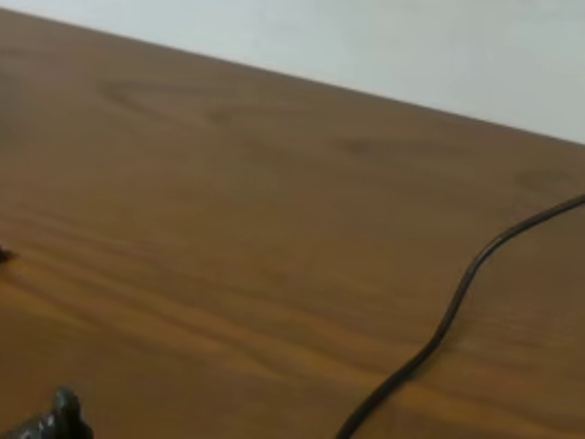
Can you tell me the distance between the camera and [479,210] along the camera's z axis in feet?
1.513

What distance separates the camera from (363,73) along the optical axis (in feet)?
2.032

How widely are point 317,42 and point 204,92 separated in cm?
10.9

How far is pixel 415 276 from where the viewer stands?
0.397m

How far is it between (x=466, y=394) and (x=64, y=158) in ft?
0.991

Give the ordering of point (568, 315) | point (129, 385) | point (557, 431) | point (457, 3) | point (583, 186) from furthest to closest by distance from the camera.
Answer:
point (457, 3)
point (583, 186)
point (568, 315)
point (129, 385)
point (557, 431)

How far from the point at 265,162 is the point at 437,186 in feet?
0.393

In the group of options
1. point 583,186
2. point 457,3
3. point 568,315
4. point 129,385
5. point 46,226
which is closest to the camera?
point 129,385

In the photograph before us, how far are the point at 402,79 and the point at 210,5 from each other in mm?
178

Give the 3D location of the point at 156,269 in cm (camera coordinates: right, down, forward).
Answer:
(-6.9, 2.6, 39.3)

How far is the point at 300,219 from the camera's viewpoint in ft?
1.446

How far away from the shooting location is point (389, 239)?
42.6cm

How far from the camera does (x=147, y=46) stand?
66.3 centimetres

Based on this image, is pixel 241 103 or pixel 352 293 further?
pixel 241 103

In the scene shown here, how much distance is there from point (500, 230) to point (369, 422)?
0.187 meters

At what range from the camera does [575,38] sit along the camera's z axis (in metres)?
0.541

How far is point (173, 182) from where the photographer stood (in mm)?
470

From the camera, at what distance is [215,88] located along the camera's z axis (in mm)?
600

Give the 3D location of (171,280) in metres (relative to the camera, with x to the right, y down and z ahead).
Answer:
(-0.060, 0.031, 0.386)

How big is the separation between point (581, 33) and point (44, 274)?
42.3cm

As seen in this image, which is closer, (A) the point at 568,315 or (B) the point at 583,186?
(A) the point at 568,315

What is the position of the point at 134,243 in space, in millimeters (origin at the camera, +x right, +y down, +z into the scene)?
(-84, 13, 413)

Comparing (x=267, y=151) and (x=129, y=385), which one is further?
(x=267, y=151)
